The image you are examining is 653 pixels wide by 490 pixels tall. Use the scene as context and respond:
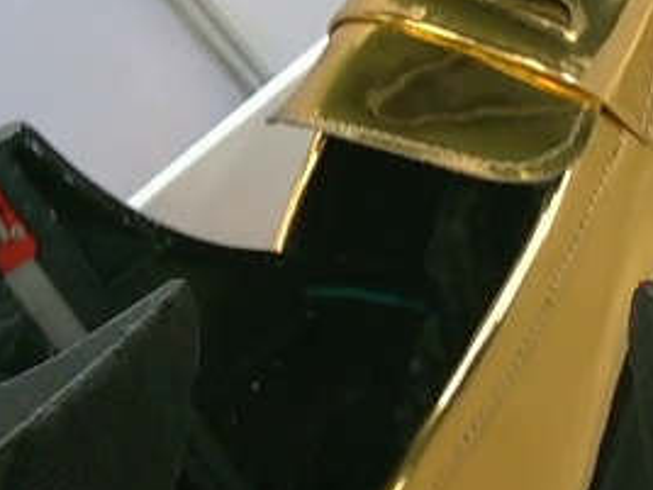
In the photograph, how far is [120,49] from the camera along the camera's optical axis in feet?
3.10

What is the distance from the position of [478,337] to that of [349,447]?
5.0cm

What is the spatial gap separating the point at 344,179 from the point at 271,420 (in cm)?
6.1

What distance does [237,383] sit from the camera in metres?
0.21

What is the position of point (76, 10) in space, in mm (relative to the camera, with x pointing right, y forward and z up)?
(-232, 900, 220)

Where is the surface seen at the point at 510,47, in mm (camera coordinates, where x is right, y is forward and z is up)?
(36, 183, 39)

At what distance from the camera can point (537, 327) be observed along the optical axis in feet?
0.61

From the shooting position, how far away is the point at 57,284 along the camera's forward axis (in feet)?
0.57

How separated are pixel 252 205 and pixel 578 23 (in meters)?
0.18

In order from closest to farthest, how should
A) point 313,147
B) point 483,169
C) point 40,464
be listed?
1. point 40,464
2. point 483,169
3. point 313,147

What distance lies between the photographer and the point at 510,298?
0.18 m

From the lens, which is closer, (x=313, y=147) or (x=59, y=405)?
(x=59, y=405)

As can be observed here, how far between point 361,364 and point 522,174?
0.248 ft

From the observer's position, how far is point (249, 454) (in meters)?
0.21

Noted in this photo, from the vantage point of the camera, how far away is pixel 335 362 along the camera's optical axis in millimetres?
231

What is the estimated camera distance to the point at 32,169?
0.18 meters

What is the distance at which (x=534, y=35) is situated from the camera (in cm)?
18.3

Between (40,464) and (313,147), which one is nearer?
(40,464)

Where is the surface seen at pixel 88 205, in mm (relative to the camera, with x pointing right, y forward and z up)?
(-46, 190, 8)

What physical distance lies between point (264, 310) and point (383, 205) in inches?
1.68

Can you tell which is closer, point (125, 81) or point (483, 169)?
point (483, 169)

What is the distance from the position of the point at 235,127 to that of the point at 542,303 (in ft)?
0.53

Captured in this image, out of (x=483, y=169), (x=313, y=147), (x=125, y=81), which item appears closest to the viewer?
(x=483, y=169)
